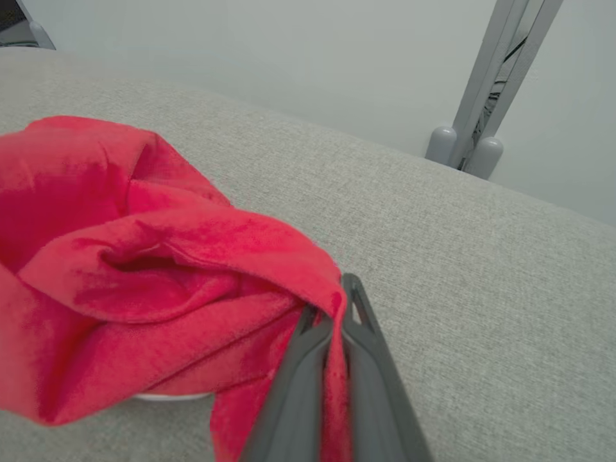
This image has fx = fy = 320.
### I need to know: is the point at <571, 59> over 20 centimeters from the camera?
yes

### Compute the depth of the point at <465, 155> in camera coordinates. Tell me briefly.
The estimated depth of the point at <465, 155> from the camera is 50.5 centimeters.

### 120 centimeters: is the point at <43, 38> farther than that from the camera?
no

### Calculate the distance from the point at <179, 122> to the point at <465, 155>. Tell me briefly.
The distance separating the point at <179, 122> and the point at <465, 155> is roughly 43.4 centimeters.

